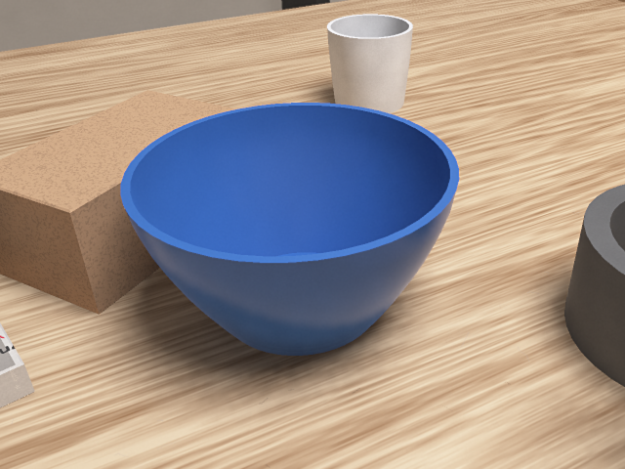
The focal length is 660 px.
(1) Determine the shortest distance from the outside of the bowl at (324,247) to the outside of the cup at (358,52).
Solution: 15 cm
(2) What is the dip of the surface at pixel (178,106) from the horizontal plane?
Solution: 0°
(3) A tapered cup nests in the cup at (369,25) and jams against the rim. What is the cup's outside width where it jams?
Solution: 6 cm
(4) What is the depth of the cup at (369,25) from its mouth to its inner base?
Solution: 5 cm
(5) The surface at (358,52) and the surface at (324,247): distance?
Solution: 18 cm
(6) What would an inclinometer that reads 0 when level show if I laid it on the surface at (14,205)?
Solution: 90°
